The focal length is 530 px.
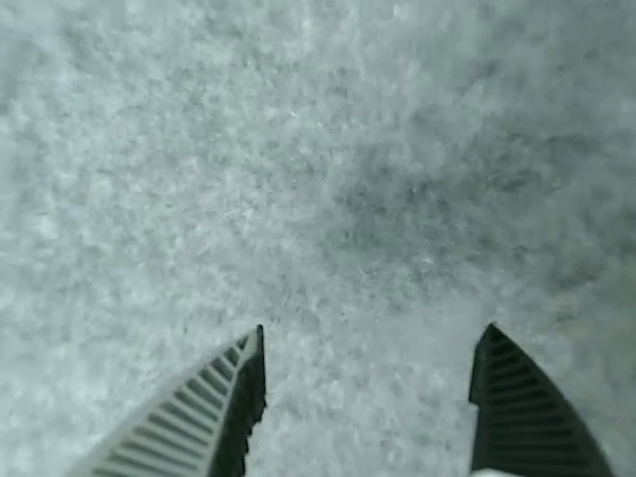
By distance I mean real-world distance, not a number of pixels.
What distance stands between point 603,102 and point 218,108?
10.4cm

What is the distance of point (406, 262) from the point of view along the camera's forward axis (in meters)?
0.155

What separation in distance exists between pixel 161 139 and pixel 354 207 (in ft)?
0.193

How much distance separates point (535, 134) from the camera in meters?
0.147

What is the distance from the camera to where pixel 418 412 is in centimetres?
16.1

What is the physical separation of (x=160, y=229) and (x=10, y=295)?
51 millimetres

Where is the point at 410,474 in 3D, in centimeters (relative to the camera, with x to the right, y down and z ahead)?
(2.9, 7.4, 16.7)

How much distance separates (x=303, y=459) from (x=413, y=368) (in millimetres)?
46

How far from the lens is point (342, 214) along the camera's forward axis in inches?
6.06

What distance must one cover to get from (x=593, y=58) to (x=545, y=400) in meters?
0.095

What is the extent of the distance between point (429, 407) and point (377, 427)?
17 mm

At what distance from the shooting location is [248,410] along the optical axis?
0.354 ft

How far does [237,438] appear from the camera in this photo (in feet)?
0.324

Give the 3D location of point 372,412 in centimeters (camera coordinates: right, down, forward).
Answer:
(1.7, 5.3, 16.2)

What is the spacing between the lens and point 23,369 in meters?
0.166

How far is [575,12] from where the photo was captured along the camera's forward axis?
139 millimetres

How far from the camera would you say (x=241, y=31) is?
0.148m

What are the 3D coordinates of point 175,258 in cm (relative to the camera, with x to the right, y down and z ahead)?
(-4.2, 0.6, 15.9)
